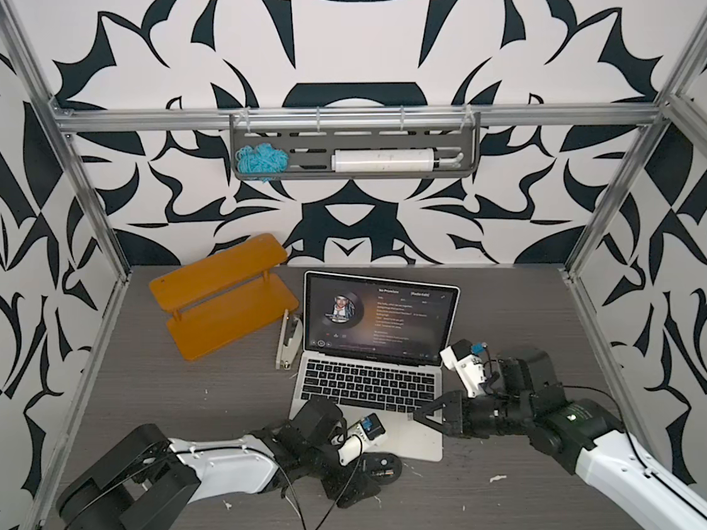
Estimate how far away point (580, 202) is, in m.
1.13
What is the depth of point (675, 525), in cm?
46.0
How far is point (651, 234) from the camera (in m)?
0.99
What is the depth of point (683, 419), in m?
0.91
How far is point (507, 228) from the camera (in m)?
1.17
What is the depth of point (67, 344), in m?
1.03
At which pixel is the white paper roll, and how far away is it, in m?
(408, 163), 0.915 m
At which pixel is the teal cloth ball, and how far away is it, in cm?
(265, 162), 92.1 cm
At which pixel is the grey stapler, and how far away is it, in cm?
(291, 328), 107.6 cm
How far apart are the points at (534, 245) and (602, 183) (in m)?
0.21
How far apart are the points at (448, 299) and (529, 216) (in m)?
0.40
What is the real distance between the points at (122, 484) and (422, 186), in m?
0.87
